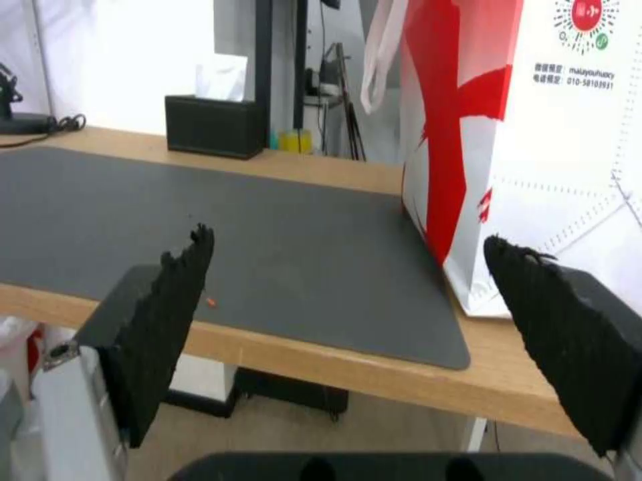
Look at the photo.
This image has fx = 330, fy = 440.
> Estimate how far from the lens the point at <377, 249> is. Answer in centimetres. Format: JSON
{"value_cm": 41.3}
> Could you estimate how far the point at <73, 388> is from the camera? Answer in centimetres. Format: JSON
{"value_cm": 6.3}
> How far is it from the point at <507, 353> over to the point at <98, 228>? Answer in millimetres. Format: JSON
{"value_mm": 459}
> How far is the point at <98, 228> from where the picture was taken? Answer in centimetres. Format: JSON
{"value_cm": 39.8}
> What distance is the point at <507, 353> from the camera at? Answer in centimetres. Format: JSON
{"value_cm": 27.3}
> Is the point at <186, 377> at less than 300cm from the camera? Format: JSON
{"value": true}
